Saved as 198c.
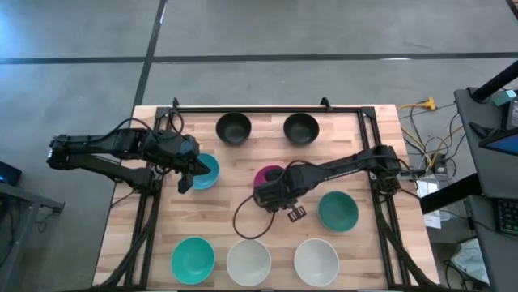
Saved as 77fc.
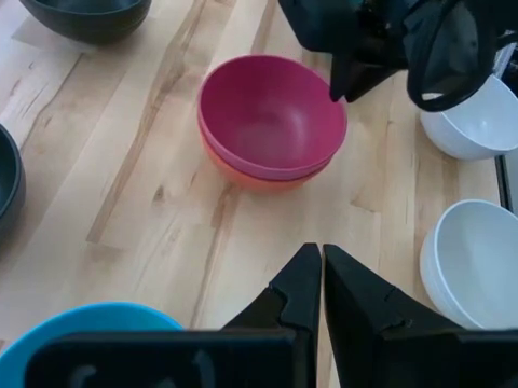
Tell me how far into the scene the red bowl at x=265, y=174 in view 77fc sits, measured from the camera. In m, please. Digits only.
0.325
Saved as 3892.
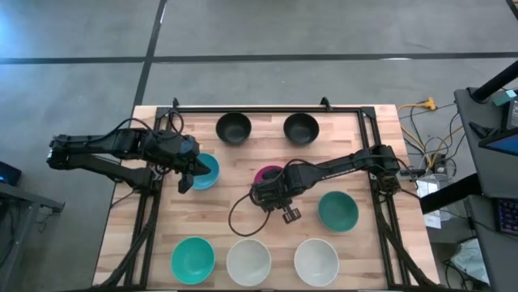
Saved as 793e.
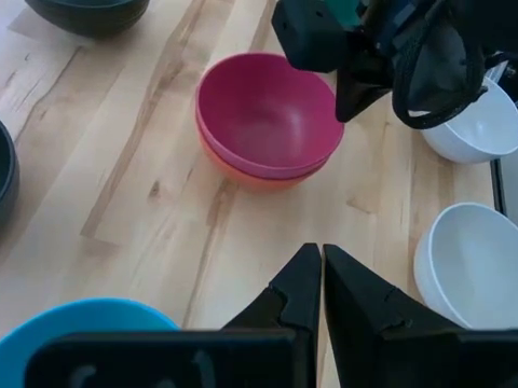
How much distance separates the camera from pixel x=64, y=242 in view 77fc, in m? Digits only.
0.346
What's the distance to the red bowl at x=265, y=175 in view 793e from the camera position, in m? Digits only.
0.328
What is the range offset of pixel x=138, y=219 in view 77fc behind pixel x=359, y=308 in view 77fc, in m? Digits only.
0.304
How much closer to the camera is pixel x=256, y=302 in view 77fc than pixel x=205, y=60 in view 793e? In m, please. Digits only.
0.405
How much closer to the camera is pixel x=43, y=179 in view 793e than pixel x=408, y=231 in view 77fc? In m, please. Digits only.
0.062
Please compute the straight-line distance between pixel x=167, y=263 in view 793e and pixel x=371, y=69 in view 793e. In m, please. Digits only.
0.259
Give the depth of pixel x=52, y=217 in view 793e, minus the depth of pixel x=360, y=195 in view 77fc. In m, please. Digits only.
-0.084
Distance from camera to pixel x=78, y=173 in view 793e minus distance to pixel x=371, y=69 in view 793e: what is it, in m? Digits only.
0.101
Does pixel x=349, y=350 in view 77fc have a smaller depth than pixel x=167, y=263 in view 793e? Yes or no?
Yes.
